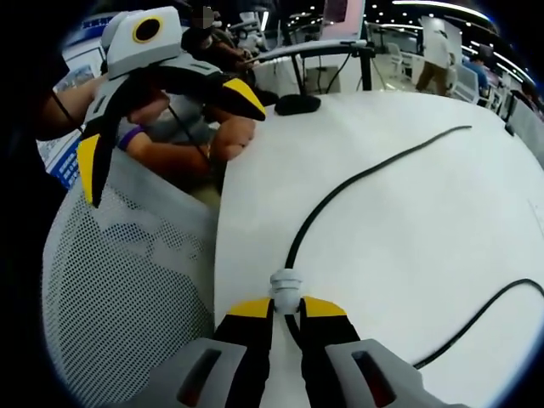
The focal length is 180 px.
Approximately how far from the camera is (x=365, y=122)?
0.270m

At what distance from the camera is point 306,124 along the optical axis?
0.987 feet

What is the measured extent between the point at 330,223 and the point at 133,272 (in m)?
0.211

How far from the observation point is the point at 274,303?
11.1cm

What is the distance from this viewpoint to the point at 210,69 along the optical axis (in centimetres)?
12.5

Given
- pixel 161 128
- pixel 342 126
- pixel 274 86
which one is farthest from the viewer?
pixel 274 86

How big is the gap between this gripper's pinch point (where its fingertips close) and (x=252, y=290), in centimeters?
4.0

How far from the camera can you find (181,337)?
13.6 cm

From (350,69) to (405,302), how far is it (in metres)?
1.843

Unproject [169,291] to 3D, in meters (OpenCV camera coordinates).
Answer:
(-0.121, 0.088, 0.155)

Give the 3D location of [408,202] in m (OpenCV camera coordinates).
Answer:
(0.142, -0.009, 0.163)

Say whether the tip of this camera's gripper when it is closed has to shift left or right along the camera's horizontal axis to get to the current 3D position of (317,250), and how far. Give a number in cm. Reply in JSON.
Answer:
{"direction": "right", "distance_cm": 3.0}

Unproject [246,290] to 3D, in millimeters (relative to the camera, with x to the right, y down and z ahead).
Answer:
(-31, 72, 151)

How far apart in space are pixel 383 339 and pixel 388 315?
0.021m

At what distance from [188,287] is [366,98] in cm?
51.5

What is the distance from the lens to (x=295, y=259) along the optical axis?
0.159 meters

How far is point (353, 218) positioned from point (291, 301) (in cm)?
10.4

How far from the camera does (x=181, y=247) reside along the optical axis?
188mm

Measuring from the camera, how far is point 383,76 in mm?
2577

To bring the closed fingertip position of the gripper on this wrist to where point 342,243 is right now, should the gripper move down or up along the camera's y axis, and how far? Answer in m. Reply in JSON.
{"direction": "up", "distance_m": 0.032}

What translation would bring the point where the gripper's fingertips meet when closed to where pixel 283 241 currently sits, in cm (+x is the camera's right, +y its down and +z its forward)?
(-0.1, -3.2, 4.8)

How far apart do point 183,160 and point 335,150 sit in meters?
0.294

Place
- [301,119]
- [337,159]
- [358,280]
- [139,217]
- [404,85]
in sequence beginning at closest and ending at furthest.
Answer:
[358,280] → [139,217] → [337,159] → [301,119] → [404,85]

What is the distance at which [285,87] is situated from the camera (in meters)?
1.200

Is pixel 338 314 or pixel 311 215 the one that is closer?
pixel 338 314

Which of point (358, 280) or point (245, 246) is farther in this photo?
point (245, 246)
